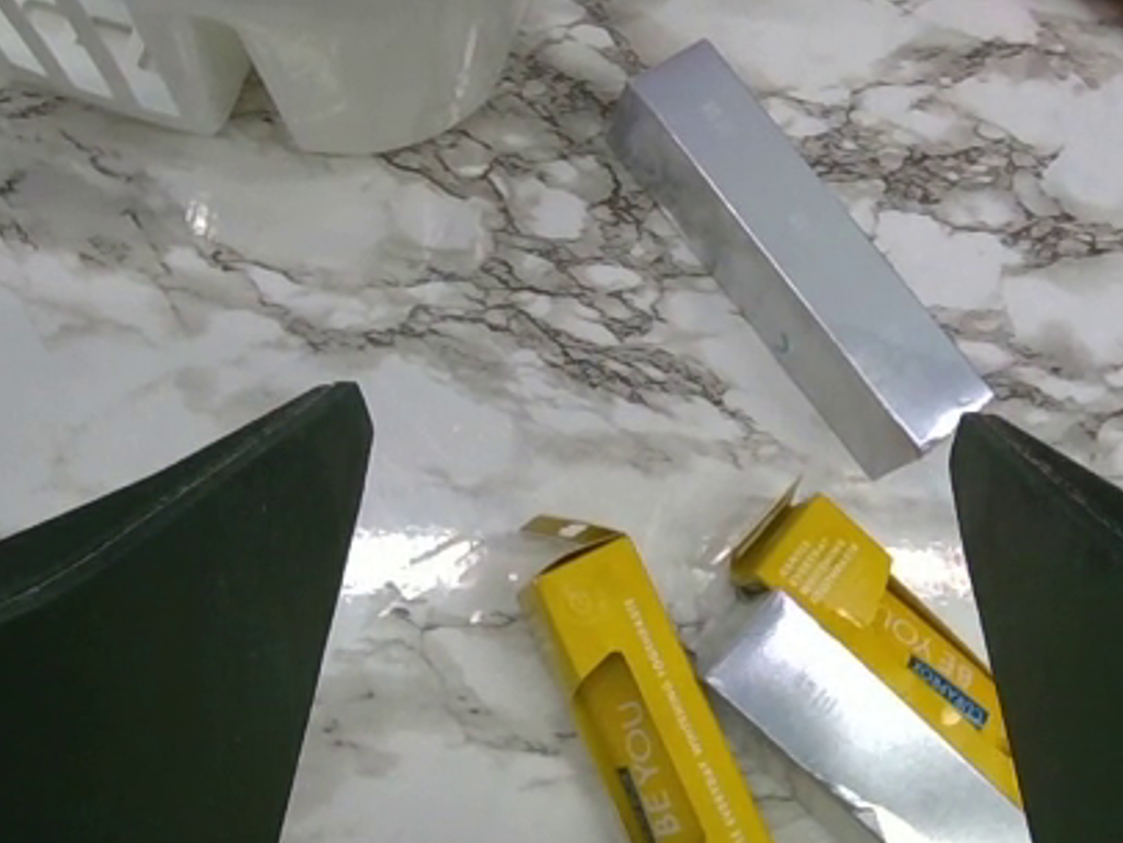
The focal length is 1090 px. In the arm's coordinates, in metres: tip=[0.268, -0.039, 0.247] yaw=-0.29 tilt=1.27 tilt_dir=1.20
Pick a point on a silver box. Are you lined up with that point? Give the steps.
Silver box: at (784, 244)
Where the gripper would land if it went straight down: (504, 617)
Offset right in the image ≈ 0.086 m
Offset up in the image ≈ 0.124 m
Image right, in the arm's axes = (cos(yaw), sin(yaw)) = (cos(-0.29), sin(-0.29)) = (0.958, -0.286)
Image up, in the arm's axes = (-sin(yaw), cos(yaw)) = (0.286, 0.958)
Move = offset right · image right + offset up · image up = 0.086 · (0.958, -0.286) + 0.124 · (0.286, 0.958) = (0.118, 0.094) m
Goal = tip + move = (0.268, -0.039) + (0.118, 0.094) = (0.386, 0.055) m
Length of the move = √(0.118² + 0.094²) = 0.151 m
Lined up (within 0.02 m)? 0.151 ≥ 0.02, so no
